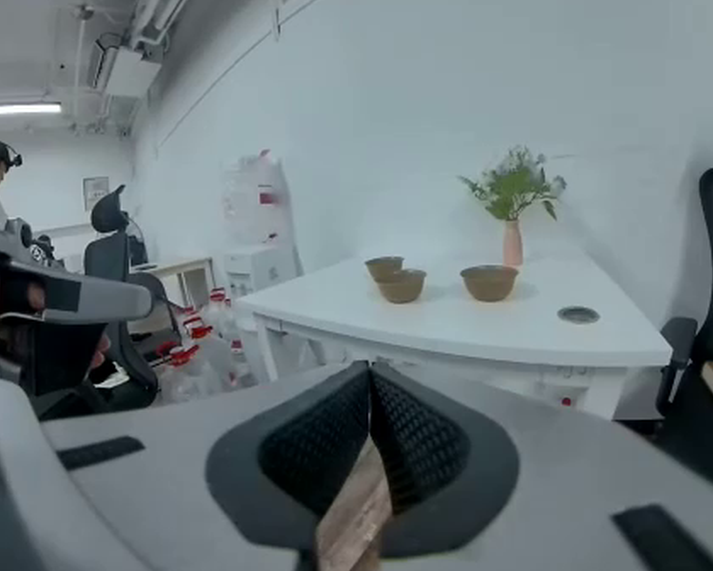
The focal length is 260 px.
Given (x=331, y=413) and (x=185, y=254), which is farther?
(x=185, y=254)

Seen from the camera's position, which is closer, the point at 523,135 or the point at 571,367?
the point at 571,367

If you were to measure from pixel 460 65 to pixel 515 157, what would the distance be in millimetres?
486

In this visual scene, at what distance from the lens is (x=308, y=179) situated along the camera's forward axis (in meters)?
1.22

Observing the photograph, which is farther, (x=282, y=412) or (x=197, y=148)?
(x=197, y=148)

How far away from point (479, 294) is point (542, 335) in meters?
0.17

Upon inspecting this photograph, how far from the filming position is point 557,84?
0.51 meters

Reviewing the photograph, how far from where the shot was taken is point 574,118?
523mm

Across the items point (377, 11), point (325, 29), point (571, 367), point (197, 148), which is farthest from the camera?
point (197, 148)

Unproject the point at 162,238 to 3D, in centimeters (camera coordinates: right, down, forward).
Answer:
(-275.4, -56.2, 311.6)

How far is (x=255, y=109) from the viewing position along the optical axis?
132.5 centimetres

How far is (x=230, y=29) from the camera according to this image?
129.8cm

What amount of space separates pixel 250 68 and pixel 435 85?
4.392 feet

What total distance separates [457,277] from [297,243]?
978mm

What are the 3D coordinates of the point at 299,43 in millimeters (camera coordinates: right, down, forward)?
(-332, -1283, 998)

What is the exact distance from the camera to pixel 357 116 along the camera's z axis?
0.96 meters

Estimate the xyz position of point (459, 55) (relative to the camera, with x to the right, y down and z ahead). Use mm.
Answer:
(363, -802, 641)

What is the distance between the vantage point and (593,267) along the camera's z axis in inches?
20.50

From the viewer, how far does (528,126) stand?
61.4cm

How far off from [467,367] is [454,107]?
2.769 feet

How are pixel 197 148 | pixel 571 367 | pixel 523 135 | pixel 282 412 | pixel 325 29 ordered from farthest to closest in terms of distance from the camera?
pixel 197 148
pixel 325 29
pixel 523 135
pixel 571 367
pixel 282 412

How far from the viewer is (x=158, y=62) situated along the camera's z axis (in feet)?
5.99

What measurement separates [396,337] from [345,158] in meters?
0.92
